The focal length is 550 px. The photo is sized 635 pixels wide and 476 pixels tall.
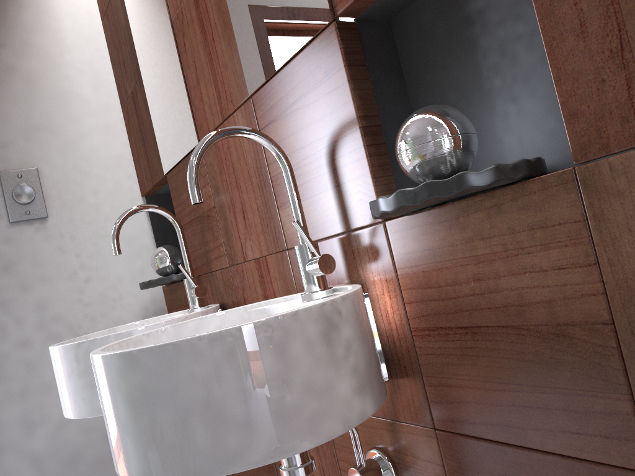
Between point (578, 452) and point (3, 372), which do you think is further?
point (3, 372)

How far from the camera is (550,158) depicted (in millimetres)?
706

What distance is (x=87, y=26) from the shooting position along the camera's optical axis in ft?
6.25

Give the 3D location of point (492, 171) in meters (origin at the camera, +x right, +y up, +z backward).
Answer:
(0.19, 0.07, -0.59)

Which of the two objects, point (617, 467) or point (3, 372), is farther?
point (3, 372)

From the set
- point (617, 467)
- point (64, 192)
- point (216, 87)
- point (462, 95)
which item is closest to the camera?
point (617, 467)

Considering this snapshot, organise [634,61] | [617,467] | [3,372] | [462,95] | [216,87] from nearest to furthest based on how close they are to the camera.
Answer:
[634,61] → [617,467] → [462,95] → [216,87] → [3,372]

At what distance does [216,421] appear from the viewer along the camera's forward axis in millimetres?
643

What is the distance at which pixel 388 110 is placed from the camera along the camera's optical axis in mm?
873

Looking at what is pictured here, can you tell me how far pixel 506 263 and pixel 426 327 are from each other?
7.2 inches

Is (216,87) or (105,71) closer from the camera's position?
(216,87)

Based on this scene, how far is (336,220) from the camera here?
36.7 inches

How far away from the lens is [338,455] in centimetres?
107

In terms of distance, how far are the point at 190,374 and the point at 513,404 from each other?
396mm

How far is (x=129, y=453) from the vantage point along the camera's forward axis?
27.2 inches

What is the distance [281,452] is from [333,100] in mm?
532

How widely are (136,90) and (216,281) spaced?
2.35 feet

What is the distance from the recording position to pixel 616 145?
0.52 metres

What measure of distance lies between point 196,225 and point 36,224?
1.95 ft

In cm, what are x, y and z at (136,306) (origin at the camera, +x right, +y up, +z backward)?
(-61, -23, -185)

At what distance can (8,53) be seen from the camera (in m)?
1.77

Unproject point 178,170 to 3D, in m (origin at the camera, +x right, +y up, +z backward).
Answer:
(-0.39, 0.19, -1.55)

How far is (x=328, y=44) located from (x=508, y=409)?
1.94 feet
